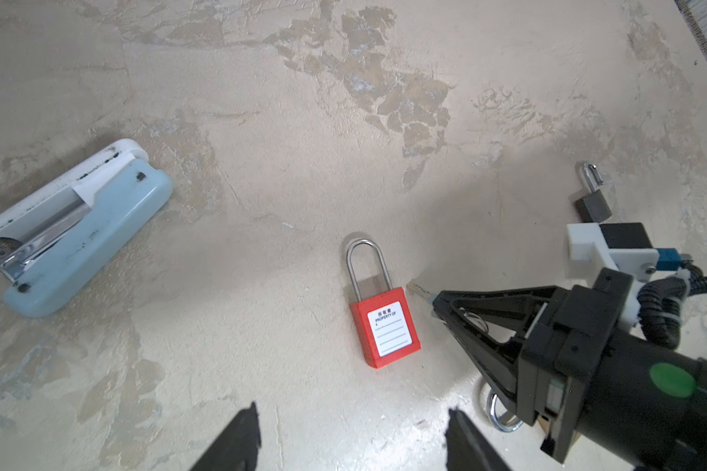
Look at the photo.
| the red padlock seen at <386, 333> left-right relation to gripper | right |
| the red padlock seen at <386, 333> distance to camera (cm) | 23.2 |
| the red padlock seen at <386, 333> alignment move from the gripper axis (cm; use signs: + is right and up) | 2.7, -6.9 |
